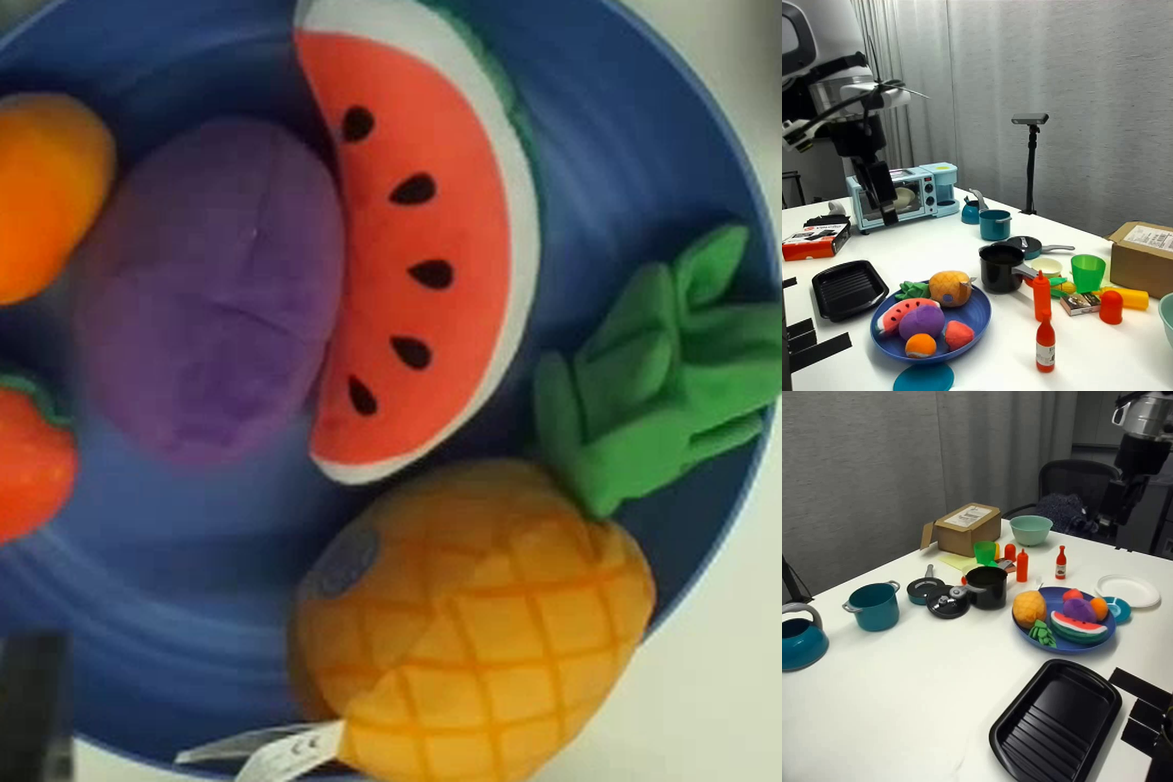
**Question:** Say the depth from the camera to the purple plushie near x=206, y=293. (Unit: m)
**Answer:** 0.35

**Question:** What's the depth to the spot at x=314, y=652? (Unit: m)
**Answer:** 0.41

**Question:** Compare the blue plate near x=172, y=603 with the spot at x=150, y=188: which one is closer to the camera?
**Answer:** spot at x=150, y=188

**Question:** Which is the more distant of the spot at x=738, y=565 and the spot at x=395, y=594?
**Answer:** spot at x=738, y=565

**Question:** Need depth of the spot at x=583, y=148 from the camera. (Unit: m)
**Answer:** 0.42

